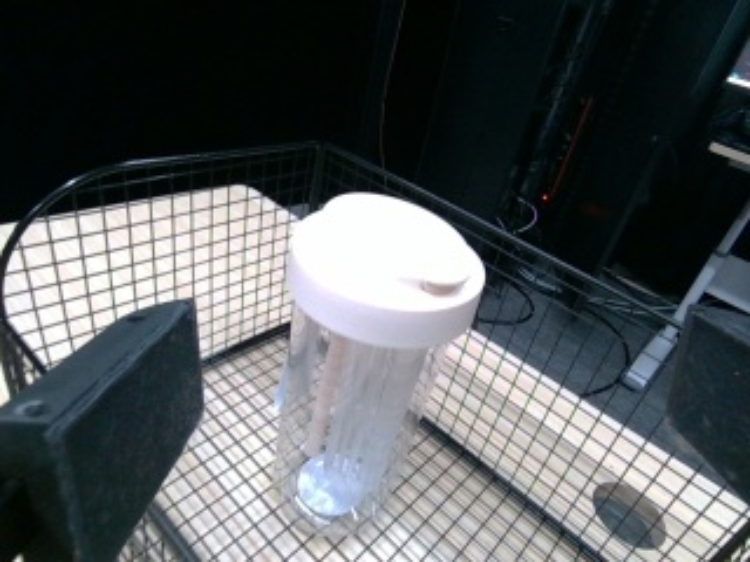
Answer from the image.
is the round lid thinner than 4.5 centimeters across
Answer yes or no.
No.
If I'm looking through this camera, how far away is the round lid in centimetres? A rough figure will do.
The round lid is at a depth of 19 centimeters.
